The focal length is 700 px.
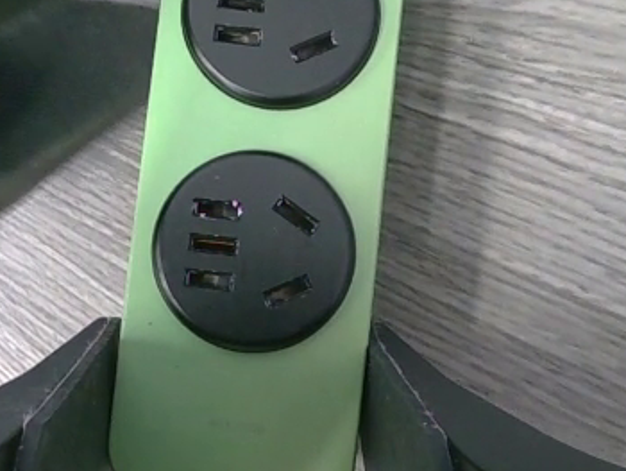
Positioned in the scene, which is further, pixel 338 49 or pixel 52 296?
pixel 52 296

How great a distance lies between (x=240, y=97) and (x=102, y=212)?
3.69 inches

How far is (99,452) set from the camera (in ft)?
0.389

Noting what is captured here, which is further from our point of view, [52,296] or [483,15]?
[52,296]

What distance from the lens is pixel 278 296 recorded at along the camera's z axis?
0.123 m

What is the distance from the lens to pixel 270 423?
0.123 meters

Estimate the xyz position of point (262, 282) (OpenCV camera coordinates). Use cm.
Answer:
(-0.9, 0.8, 12.2)

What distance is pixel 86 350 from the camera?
0.391 ft

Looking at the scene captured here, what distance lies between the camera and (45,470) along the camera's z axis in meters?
0.088

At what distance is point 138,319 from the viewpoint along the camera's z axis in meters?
0.125

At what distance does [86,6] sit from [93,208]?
0.191ft

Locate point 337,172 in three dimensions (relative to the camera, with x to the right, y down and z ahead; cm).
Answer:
(0.4, -1.1, 12.9)

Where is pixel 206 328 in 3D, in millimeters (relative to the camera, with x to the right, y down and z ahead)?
(-19, 16, 121)

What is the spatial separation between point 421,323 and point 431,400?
0.049 metres

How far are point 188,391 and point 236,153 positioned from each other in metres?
0.044

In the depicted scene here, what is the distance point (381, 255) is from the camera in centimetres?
15.5

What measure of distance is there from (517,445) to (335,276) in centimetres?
4.7

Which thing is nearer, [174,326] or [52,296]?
[174,326]

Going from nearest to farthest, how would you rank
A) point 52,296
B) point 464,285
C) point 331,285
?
point 331,285 → point 464,285 → point 52,296

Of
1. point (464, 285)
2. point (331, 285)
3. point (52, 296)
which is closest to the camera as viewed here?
point (331, 285)

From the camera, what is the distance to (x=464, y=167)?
0.148 meters

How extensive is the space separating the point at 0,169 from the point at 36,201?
49 mm

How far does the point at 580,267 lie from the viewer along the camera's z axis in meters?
0.134
